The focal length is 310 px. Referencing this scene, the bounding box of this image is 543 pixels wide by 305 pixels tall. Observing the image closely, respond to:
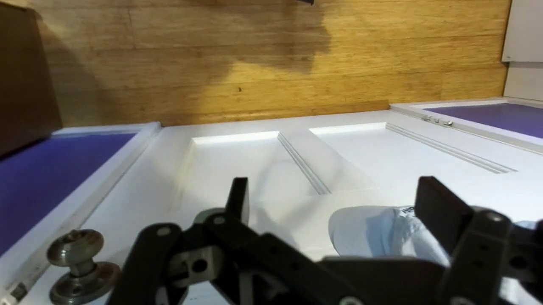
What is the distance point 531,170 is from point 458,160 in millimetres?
125

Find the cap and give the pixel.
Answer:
(365, 229)

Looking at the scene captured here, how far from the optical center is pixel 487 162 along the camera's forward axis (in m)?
0.634

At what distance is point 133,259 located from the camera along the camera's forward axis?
0.094 meters

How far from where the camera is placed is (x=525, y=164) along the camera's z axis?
61.2 cm

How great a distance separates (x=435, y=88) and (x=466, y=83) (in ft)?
0.439

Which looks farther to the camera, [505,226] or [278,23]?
[278,23]

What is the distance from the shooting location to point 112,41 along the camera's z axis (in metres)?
0.975

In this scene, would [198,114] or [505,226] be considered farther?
[198,114]

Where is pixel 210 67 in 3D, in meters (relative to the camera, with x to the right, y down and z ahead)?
(-0.210, -0.291, 1.036)

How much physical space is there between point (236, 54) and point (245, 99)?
0.502 ft

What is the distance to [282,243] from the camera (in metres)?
0.095

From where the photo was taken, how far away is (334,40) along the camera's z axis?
3.492 ft

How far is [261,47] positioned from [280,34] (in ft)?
0.248

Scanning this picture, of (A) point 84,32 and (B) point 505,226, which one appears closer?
(B) point 505,226

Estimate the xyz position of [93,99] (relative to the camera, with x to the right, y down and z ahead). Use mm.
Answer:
(-593, -180, 1025)

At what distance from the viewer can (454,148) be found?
2.361 feet

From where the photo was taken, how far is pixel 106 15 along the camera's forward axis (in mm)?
950
